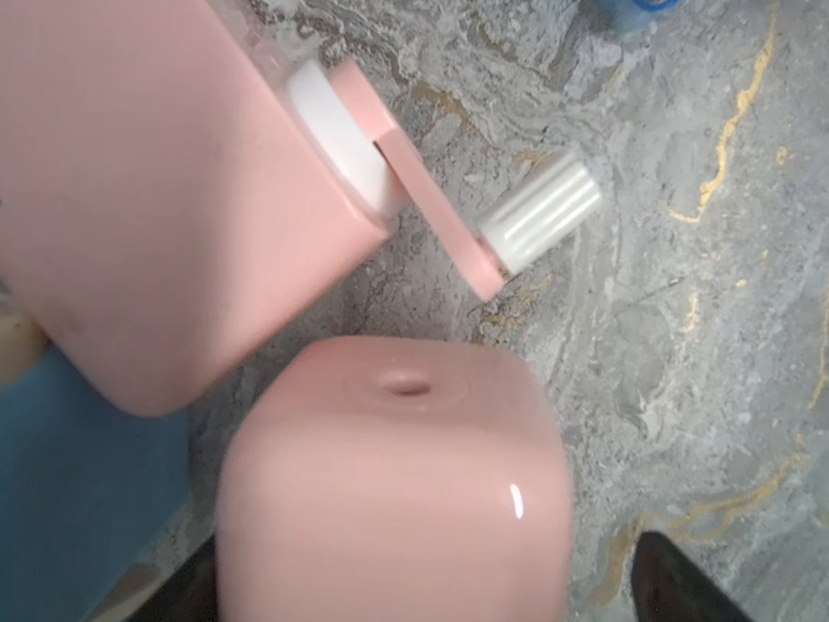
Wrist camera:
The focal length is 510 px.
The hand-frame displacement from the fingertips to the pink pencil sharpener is 1 cm to the left, 3 cm up and 1 cm back.
